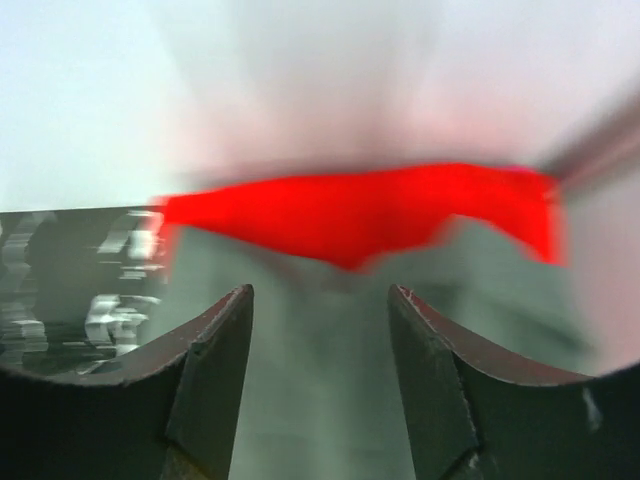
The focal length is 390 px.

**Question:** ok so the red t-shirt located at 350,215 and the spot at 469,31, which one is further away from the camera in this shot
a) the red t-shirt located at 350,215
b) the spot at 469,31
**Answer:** a

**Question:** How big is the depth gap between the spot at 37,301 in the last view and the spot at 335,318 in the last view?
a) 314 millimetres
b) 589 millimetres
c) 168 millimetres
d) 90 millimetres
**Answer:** d

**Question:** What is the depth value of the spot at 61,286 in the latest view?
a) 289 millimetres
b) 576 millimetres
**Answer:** a

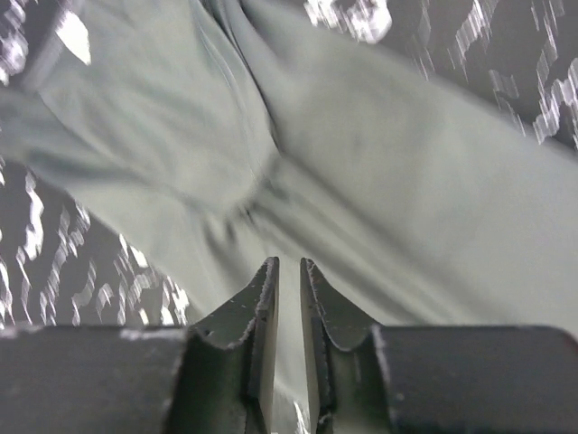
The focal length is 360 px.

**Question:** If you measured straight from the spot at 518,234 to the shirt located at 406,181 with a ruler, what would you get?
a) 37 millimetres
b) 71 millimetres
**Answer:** b

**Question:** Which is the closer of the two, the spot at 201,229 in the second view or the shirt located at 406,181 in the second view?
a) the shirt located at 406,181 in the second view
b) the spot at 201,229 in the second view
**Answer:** a

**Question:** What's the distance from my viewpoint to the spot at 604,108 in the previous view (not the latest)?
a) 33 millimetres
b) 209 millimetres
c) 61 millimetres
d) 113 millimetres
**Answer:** b

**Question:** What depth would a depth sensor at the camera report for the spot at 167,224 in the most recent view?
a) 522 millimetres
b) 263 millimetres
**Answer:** b

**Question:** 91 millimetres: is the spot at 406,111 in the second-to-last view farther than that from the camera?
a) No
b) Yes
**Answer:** b

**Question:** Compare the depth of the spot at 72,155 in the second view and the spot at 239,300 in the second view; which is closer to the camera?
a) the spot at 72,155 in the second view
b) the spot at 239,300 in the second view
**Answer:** b

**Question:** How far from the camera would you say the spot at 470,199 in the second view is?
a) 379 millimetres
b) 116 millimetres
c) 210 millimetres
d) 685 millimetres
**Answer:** c

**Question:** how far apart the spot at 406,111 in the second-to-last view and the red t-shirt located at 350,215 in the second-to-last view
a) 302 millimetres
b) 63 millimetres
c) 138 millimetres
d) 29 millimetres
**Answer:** b

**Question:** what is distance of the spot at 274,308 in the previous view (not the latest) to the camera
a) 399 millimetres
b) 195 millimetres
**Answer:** b

